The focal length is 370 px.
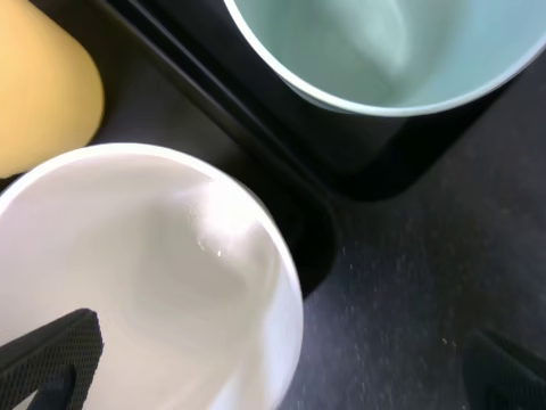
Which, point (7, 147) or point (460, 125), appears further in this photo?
point (460, 125)

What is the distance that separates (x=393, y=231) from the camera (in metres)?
0.16

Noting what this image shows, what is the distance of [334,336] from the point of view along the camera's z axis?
0.554 feet

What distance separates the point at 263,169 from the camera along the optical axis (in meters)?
0.16

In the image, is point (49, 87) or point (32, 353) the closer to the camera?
point (32, 353)

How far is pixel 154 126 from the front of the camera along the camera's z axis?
160 millimetres

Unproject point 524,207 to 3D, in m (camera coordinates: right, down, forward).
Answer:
(0.109, 0.001, 0.158)

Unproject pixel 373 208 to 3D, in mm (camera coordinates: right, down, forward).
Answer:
(44, 2, 161)

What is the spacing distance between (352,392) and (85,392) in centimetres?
12.3

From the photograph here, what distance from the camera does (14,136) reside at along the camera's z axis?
10.0 cm

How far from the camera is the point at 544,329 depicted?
16.5 centimetres

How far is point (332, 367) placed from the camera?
6.72 inches

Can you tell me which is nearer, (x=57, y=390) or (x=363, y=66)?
(x=57, y=390)

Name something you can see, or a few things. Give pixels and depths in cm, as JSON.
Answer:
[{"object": "white plastic cup", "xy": [123, 262], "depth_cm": 14.1}]

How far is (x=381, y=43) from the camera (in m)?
0.15

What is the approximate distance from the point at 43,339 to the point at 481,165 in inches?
6.46

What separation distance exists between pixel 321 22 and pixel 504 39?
0.08 meters

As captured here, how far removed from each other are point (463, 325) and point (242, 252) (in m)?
0.11
